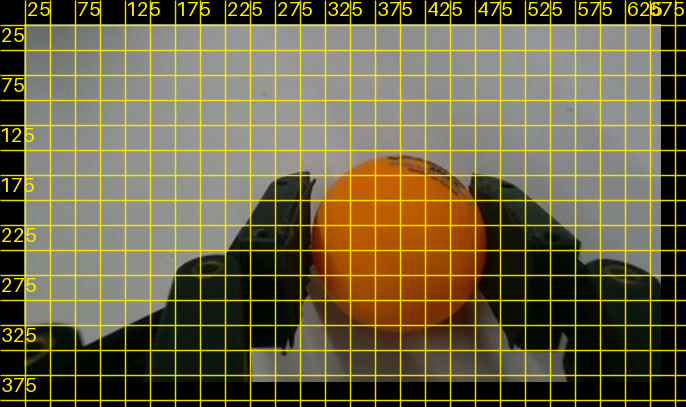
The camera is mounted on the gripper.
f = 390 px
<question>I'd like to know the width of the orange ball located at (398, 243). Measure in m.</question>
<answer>0.034 m or so.</answer>
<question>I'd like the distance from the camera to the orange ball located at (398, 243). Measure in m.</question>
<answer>I'd estimate 0.068 m.</answer>
